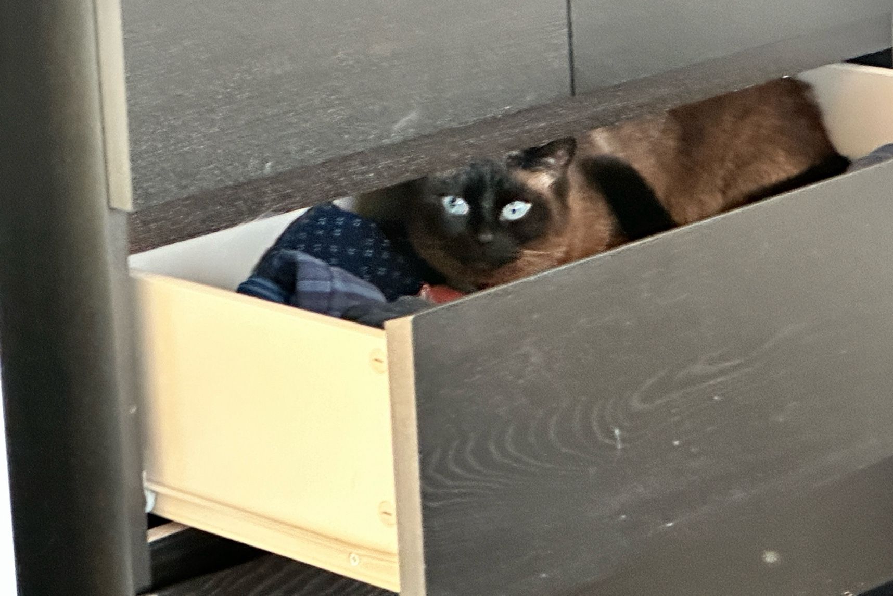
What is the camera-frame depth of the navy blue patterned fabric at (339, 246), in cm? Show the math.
Edge pixels: (292, 222), (424, 279)
True size parallel to the image plane ~ 15.2 cm
Size in the image = sqrt((424 - 292)**2 + (279 - 222)**2) = 144 px
Focal length ~ 1650 px
Distance = focal length * true size / size in the image = 1650 * 15.2 / 144 = 174.2 cm
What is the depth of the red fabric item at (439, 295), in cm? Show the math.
Edge pixels: (419, 295), (465, 294)
True size parallel to the image plane ~ 5.0 cm
Size in the image = sqrt((465 - 419)**2 + (295 - 294)**2) = 46 px
Distance = focal length * true size / size in the image = 1650 * 5.0 / 46 = 179.3 cm
